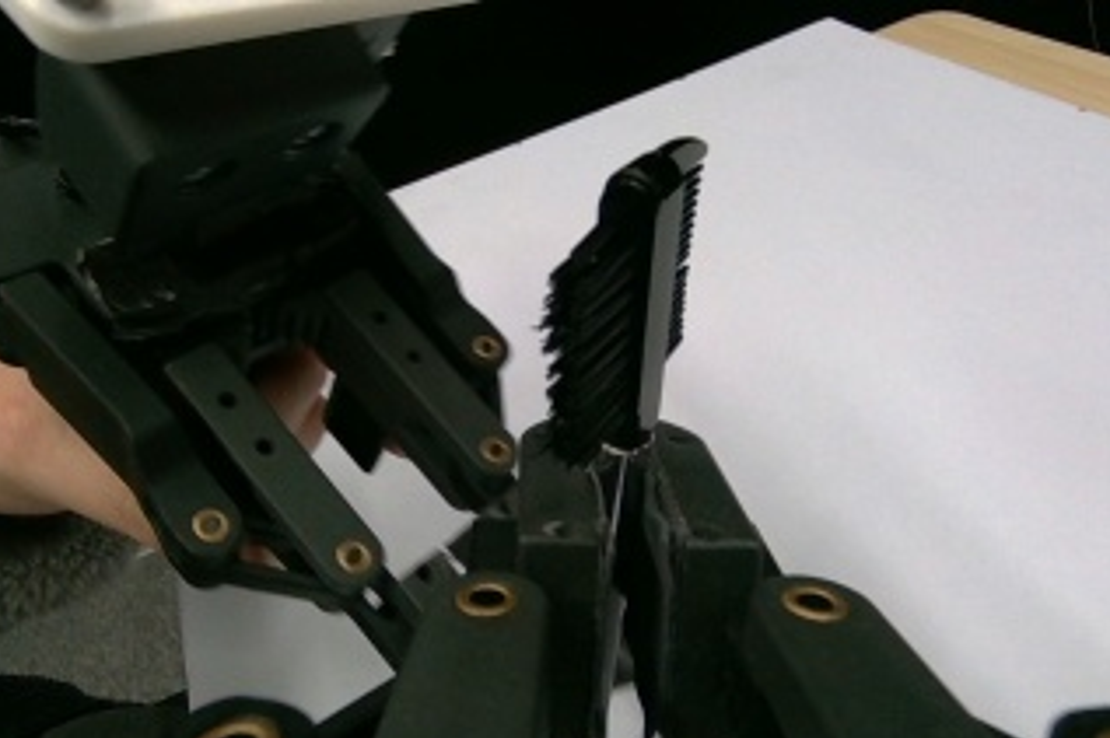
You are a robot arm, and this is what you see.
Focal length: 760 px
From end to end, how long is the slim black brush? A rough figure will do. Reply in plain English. Maybe 33 mm.
